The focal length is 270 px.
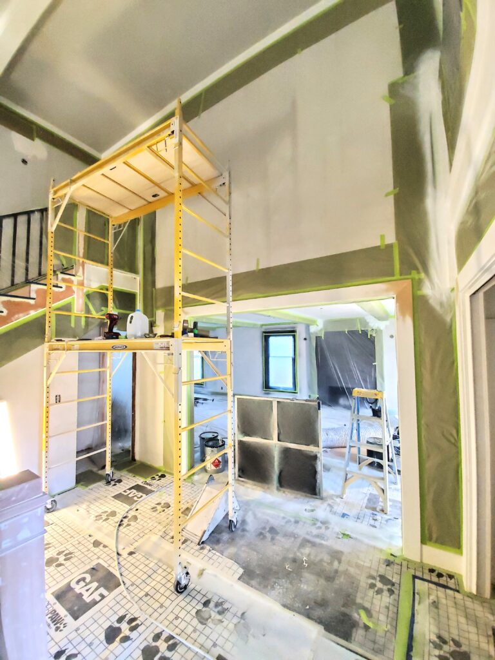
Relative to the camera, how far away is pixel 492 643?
1371 mm

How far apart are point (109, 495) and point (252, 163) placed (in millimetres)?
3729

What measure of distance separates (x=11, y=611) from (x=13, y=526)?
0.22 metres

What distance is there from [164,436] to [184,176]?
291 centimetres

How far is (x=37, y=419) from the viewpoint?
2730 mm

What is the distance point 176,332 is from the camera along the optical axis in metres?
1.70

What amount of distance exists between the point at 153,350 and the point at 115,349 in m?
0.43

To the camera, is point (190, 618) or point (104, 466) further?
point (104, 466)

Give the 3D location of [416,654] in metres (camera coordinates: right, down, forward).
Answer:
(0.84, 1.62, 1.33)

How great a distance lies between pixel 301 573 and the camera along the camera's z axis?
5.87ft

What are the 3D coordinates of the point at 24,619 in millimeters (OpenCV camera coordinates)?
(-589, 763, 706)

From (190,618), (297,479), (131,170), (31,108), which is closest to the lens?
(190,618)

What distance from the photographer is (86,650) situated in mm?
1371

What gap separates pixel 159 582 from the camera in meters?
1.75

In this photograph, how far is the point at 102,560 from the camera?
194cm

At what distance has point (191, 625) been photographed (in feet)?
4.82

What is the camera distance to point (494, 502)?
64.1 inches

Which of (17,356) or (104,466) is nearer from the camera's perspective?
(17,356)

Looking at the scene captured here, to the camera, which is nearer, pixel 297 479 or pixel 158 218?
pixel 297 479

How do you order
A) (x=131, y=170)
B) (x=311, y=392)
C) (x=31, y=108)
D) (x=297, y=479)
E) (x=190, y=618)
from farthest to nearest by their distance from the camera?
1. (x=311, y=392)
2. (x=31, y=108)
3. (x=297, y=479)
4. (x=131, y=170)
5. (x=190, y=618)

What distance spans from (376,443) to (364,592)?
1.85 m

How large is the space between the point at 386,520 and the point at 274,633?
1381 millimetres

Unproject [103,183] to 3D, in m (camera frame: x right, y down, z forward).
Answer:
(-1.34, -1.37, 2.50)
